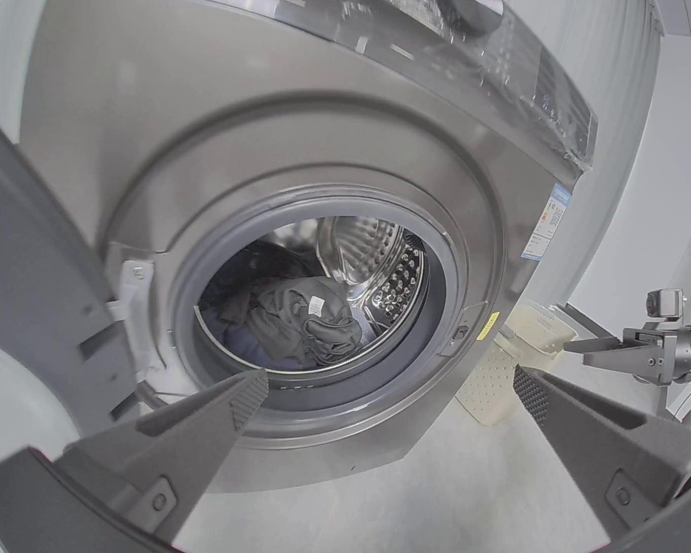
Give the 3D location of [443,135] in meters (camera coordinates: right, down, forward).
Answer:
(0.079, -0.116, 0.187)

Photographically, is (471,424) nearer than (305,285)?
No

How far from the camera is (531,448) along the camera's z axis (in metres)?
0.688

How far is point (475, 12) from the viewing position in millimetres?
115

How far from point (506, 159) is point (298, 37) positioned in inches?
8.53

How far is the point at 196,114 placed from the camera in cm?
13.5

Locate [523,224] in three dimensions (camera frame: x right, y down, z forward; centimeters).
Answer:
(22.0, -6.0, 27.7)

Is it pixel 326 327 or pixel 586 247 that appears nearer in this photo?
pixel 326 327

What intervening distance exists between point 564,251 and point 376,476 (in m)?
1.797

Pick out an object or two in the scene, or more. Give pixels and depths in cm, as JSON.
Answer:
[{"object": "clothes", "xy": [288, 322], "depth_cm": 43.0}]

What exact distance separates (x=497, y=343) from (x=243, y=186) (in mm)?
786

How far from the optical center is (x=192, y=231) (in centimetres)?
18.3

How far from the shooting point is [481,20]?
0.386 feet

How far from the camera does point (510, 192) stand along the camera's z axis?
0.791ft

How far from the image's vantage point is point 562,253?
1434 mm

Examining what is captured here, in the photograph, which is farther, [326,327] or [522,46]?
[326,327]

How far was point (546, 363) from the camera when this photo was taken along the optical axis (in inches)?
24.39

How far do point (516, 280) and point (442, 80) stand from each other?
0.301 m
